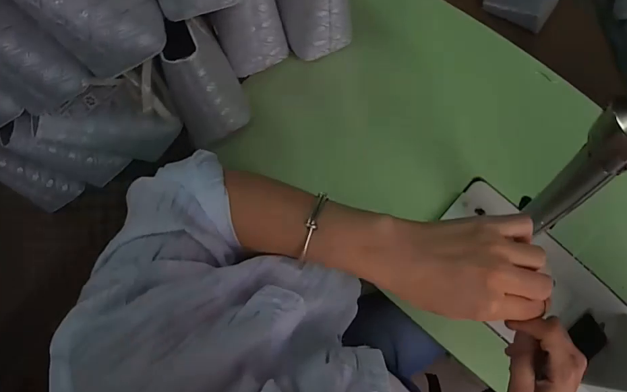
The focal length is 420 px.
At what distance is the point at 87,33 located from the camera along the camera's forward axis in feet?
1.306

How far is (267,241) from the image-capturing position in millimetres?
329

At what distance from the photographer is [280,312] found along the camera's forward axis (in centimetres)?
28.5

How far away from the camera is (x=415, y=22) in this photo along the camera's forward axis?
77.5 centimetres

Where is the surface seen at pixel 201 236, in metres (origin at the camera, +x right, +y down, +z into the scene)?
(-0.086, 0.032, 0.312)

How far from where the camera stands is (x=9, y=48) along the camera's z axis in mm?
369

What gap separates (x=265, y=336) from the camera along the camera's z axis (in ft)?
0.864

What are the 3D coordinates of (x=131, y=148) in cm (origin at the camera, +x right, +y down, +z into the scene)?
(-32.7, -8.1, 69.4)

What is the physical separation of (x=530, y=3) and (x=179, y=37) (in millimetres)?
1582

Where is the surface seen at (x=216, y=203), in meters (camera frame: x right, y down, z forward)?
(-0.081, 0.007, 0.343)

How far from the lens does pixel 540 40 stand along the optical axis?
1.411m

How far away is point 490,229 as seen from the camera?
276mm

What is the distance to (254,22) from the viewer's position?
2.141 ft
